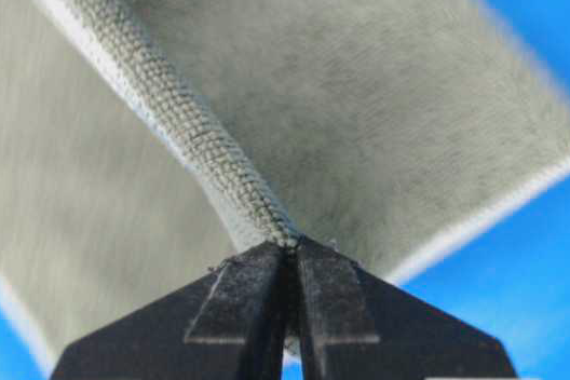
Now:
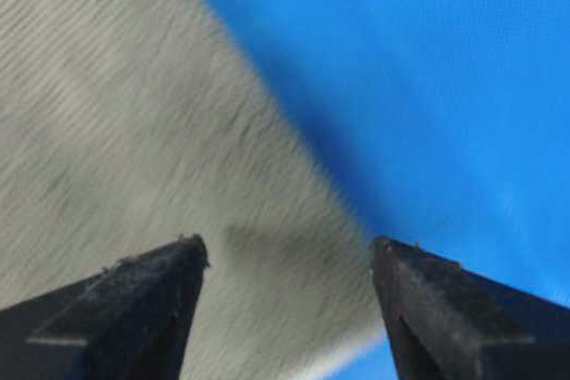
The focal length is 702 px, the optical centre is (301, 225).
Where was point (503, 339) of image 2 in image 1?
on the gripper
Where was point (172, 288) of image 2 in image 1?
on the gripper
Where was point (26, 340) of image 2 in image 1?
on the gripper
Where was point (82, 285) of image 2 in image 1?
on the gripper
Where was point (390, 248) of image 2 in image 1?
on the gripper
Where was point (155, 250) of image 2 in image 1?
on the gripper
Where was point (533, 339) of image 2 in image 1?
on the gripper
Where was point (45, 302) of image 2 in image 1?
on the gripper
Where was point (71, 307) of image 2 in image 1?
on the gripper
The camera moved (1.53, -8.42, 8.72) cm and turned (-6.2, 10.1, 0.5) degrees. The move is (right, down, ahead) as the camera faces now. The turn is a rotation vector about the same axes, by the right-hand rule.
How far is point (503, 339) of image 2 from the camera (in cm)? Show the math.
Same point in image 1: it moves with the camera, so can't triangulate
Depth by eye ~ 9.0 cm
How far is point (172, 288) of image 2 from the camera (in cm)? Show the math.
Same point in image 1: it moves with the camera, so can't triangulate
Depth by eye ~ 12.6 cm
